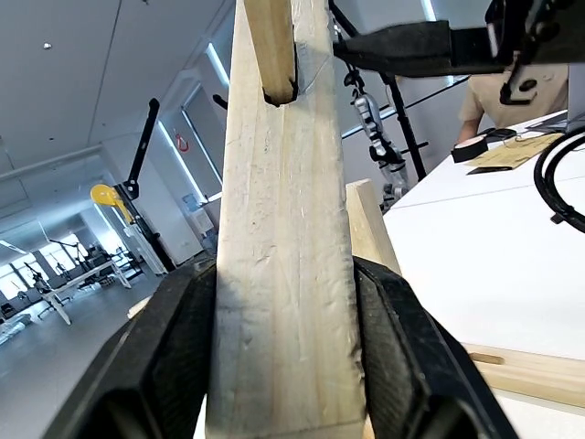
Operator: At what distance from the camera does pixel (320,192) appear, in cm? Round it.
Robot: around 9 cm
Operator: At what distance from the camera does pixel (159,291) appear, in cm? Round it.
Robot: around 7 cm
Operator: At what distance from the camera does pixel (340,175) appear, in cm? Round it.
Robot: around 9 cm
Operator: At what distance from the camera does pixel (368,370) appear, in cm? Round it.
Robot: around 7 cm
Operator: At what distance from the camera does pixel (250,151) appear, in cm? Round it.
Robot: around 9 cm
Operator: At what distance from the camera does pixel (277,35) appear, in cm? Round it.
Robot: around 8 cm
